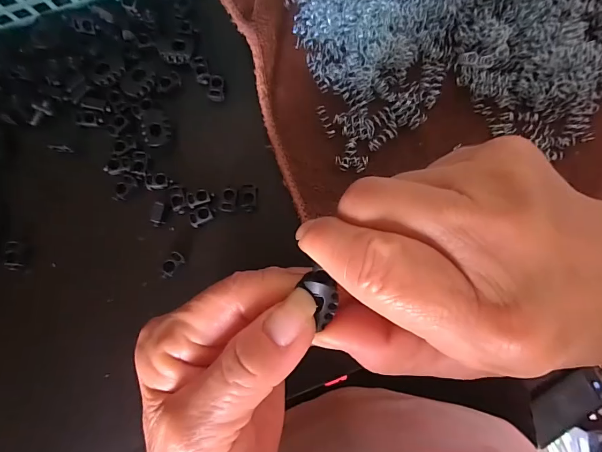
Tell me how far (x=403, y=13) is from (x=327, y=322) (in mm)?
183

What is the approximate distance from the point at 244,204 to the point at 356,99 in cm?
9.0

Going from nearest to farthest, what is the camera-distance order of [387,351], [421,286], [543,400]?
1. [421,286]
2. [387,351]
3. [543,400]

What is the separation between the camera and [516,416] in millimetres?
378

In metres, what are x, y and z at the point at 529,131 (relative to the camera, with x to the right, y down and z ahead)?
(0.134, -0.055, 0.218)

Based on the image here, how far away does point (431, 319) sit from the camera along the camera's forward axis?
0.10m

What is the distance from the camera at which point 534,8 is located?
0.21 meters

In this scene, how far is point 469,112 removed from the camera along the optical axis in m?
0.22

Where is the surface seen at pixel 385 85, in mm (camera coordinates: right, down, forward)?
(49, -82, 218)

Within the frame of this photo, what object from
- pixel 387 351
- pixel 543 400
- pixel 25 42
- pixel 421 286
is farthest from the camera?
pixel 543 400

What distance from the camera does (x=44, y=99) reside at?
209mm

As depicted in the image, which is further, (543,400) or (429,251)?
(543,400)

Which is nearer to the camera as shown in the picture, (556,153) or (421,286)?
(421,286)

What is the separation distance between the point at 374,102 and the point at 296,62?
5.2 cm

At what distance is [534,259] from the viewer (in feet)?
0.32

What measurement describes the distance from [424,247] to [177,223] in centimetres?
15.0

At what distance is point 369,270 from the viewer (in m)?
0.11

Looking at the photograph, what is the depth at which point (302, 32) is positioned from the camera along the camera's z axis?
220 mm

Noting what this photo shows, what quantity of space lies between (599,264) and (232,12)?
0.738ft

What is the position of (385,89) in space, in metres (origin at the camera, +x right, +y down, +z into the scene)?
(0.050, -0.080, 0.218)

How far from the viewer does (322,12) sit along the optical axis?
217 mm

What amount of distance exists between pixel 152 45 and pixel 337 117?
116mm
